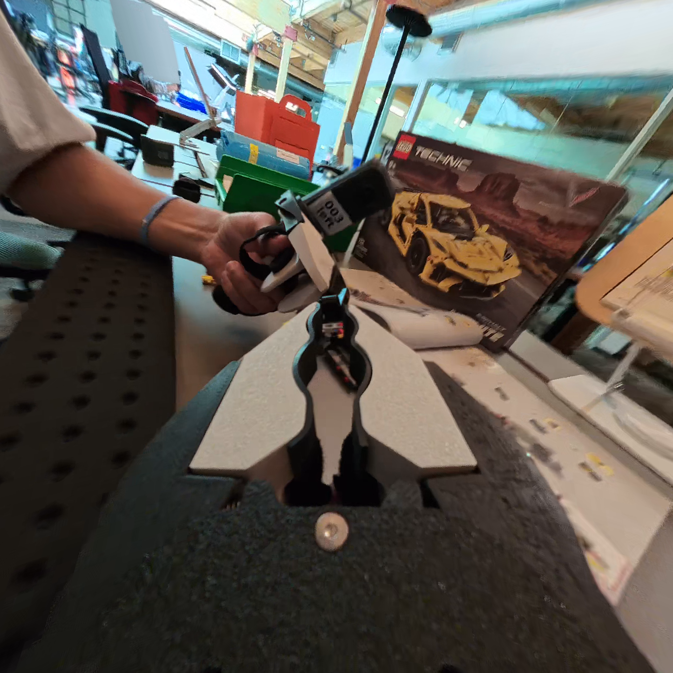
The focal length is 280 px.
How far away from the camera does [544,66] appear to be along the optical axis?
3412mm

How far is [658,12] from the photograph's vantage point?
261.9 cm

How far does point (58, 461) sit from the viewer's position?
14.0 cm

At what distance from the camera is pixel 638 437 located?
0.374 meters

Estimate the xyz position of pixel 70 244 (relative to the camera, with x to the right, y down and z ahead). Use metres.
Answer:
(-0.279, -0.096, 0.296)

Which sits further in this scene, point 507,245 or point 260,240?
point 507,245

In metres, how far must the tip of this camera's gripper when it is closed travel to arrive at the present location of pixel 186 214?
0.248

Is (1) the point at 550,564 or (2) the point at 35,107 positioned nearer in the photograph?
(1) the point at 550,564

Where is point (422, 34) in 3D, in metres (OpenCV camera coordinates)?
(0.715, -2.518, 2.357)

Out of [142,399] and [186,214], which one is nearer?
[142,399]

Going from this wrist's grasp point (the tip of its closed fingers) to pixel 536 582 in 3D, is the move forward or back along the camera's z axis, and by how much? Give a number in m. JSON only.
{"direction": "back", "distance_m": 0.109}

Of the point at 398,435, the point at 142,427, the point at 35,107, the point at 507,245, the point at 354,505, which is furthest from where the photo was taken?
the point at 507,245

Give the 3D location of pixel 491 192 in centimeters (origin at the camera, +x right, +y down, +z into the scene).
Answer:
(24.2, -22.5, 44.1)

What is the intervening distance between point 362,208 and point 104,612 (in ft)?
0.976

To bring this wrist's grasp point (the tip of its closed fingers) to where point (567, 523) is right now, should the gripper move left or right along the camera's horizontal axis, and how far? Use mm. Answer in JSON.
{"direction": "right", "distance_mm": 45}

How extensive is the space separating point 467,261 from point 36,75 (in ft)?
1.794

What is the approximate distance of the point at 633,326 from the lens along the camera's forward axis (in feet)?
1.094

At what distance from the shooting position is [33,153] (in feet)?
0.833

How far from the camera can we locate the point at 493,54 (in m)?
3.895

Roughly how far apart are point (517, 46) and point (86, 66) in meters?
5.639

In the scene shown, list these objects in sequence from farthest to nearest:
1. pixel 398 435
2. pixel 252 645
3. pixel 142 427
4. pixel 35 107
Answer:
pixel 35 107
pixel 142 427
pixel 398 435
pixel 252 645

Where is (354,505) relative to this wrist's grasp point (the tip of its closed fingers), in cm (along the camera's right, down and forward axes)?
(1.3, 12.8, 3.6)

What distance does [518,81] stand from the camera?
3878 millimetres

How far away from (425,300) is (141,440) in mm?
492

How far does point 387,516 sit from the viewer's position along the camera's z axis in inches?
2.02

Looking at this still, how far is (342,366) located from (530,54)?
17.627 ft

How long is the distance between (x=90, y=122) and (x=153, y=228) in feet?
3.181
